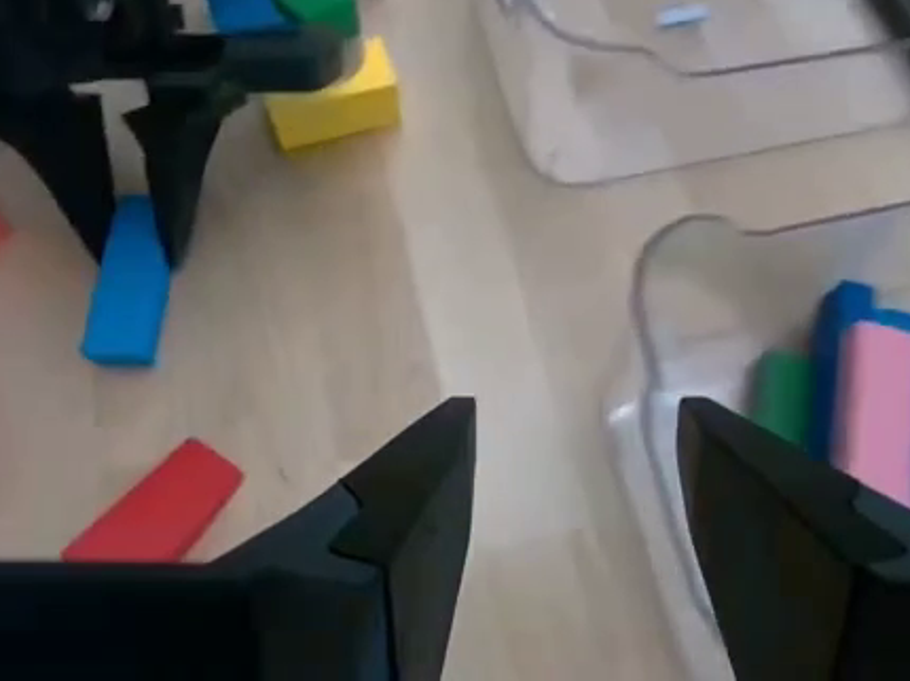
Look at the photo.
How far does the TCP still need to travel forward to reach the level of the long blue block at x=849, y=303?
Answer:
about 0.166 m
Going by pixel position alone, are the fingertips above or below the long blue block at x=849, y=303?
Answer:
below
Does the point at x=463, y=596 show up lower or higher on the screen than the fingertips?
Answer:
lower
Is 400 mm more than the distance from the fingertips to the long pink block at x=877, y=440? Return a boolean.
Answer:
true
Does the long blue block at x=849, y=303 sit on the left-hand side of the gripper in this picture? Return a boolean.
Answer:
false
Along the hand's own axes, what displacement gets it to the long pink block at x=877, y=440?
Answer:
right 0.119 m / down 0.077 m / forward 0.117 m
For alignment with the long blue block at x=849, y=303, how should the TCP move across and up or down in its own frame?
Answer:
right 0.126 m / down 0.043 m
